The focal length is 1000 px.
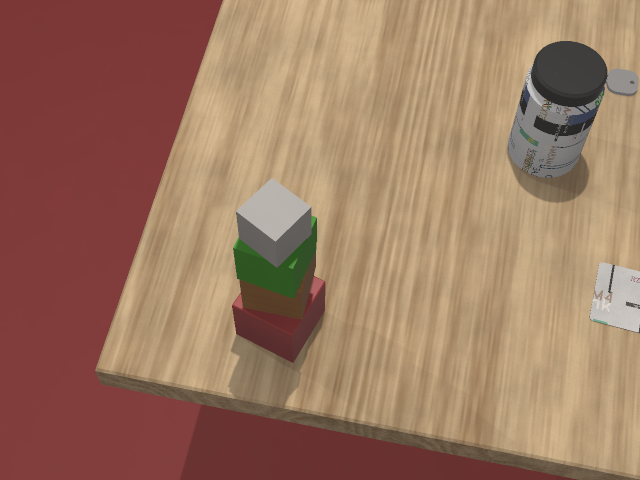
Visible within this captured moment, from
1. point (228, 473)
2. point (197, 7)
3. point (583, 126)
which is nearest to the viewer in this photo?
point (583, 126)

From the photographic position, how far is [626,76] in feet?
2.942

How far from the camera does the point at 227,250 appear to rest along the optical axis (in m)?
0.807

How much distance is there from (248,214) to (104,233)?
107.3 centimetres

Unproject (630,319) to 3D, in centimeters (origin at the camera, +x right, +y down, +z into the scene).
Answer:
(24.0, 6.2, 77.8)

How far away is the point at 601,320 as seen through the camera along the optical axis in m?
0.777

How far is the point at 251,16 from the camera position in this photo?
934 mm

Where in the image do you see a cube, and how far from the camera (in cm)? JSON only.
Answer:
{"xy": [274, 222], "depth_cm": 62.2}

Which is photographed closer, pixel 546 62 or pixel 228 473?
pixel 546 62

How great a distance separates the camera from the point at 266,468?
57.26 inches

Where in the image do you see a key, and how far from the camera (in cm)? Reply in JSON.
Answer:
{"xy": [622, 82], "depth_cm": 89.3}

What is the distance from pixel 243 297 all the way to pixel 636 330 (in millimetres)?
305

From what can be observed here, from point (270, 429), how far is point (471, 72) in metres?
0.753

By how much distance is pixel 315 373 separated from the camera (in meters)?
0.754

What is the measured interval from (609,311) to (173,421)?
862 millimetres

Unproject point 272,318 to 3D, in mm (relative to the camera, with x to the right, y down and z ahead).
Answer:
(-34, 56, 721)

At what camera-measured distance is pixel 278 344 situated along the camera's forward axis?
742 millimetres

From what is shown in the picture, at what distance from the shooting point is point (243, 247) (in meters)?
0.652

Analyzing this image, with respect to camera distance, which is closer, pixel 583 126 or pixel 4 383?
pixel 583 126
